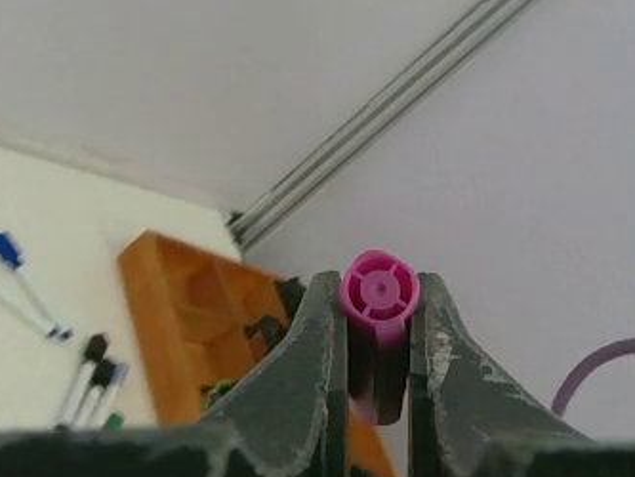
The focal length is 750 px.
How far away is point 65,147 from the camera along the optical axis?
0.78m

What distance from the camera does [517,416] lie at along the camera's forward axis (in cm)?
7.9

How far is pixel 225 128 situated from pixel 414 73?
24.4 centimetres

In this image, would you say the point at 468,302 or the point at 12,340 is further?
the point at 468,302

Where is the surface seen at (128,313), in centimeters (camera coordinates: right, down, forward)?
(-17.3, 6.9, 71.5)

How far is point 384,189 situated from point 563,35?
11.22 inches

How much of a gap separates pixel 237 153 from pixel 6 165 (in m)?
0.27

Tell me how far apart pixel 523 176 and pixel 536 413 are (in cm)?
78.6

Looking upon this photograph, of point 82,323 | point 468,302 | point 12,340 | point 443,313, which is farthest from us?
point 468,302

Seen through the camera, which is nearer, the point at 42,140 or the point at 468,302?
the point at 42,140

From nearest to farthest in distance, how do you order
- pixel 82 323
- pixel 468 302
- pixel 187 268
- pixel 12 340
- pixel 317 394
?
pixel 317 394
pixel 12 340
pixel 82 323
pixel 187 268
pixel 468 302

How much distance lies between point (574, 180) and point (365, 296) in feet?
2.41

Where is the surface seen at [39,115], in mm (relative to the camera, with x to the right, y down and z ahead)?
(-263, -118, 730)

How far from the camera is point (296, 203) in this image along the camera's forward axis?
39.12 inches

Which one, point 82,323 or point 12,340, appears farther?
point 82,323

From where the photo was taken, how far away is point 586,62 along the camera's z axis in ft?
2.67

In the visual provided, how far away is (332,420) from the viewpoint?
8.4 cm

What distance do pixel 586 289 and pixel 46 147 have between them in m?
0.57

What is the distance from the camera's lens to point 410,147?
3.016ft

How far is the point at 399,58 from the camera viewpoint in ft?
2.94

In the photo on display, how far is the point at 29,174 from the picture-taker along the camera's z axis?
2.415ft

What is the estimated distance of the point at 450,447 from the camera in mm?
67

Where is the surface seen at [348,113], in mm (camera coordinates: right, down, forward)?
(40, -159, 942)
